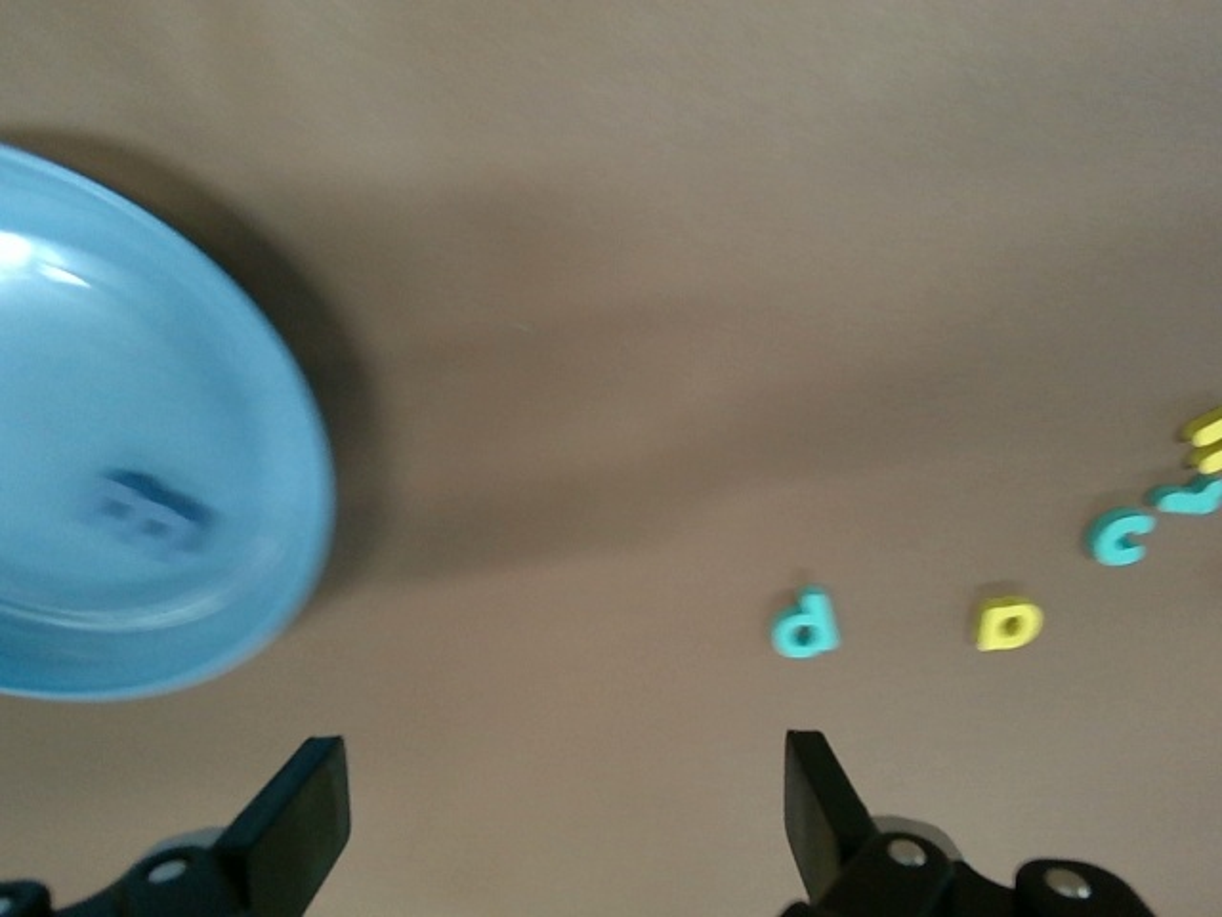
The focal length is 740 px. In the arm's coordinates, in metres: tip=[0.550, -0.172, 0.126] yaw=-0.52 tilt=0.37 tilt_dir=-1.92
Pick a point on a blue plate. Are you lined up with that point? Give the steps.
Blue plate: at (167, 486)
Going straight down, the gripper lands at: (564, 478)
Gap right in the picture ≈ -0.144 m
Gap up in the picture ≈ 0.008 m
Picture right, in the arm's axes = (cos(yaw), sin(yaw)) = (cos(-0.52), sin(-0.52)) = (0.868, -0.497)
Picture up, in the arm's axes = (-sin(yaw), cos(yaw)) = (0.497, 0.868)
Move = gap right · picture right + gap up · picture up = -0.144 · (0.868, -0.497) + 0.008 · (0.497, 0.868) = (-0.121, 0.079) m
Target = tip + move = (0.550, -0.172) + (-0.121, 0.079) = (0.429, -0.093) m
Distance to move = √((-0.121)² + 0.079²) = 0.145 m
Lined up (within 0.02 m)? 0.145 ≥ 0.02, so no
